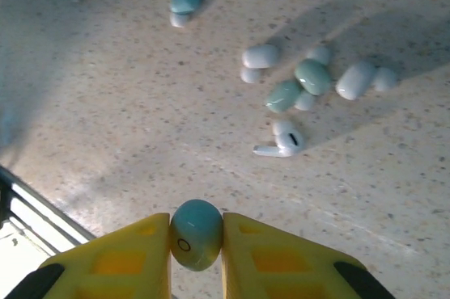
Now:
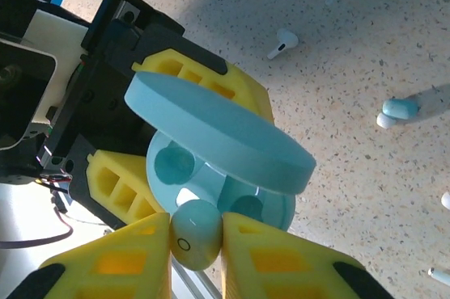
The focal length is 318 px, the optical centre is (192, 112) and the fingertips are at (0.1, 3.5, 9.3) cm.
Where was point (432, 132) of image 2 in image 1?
[220, 13]
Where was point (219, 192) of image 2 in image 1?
out of view
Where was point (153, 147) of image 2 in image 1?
out of view
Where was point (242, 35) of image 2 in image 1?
out of view
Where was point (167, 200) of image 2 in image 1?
out of view
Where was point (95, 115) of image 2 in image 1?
out of view
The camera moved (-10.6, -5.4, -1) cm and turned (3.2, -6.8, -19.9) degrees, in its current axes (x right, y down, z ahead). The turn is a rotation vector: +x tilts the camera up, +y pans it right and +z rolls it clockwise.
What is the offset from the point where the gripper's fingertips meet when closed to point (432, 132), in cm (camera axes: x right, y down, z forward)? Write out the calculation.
In image 1: (220, 13)
Lens distortion: small
With the camera's turn undone = (220, 13) rotated by (-3.2, 6.8, 19.9) degrees = (287, 52)
Disparity in x = 287 - 432 = -145 px
Pixels from centre = 287 - 192 = 95 px
Depth = (focal length * move right - pixels from centre * move ahead) / disparity = (318 * (-10.6) - 95 * (-1)) / (-145) = (-3370.8 - (-95)) / (-145) = -3275.8 / (-145) = 22.6 cm
Right of the camera ~ 17.4 cm
Down from the camera ~ 1.4 cm
Offset = (right, down, depth) - fingertips = (17.4, 1.4, 22.6) - (0.1, 3.5, 9.3) = (17.3, -2.1, 13.3) cm
Between the fingers? no
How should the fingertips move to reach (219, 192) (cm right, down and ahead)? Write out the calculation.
In image 1: out of view, so can't triangulate
Depth ~ 10.6 cm
Right of the camera = (x - centre x) * depth / focal length = (219 - 192) * 10.6 / 318 = 0.9 cm
Down from the camera = (y - centre y) * depth / focal length = (192 - 112) * 10.6 / 318 = 2.7 cm
Offset = (right, down, depth) - fingertips = (0.9, 2.7, 10.6) - (0.1, 3.5, 9.3) = (0.8, -0.8, 1.3) cm
Between the fingers? no
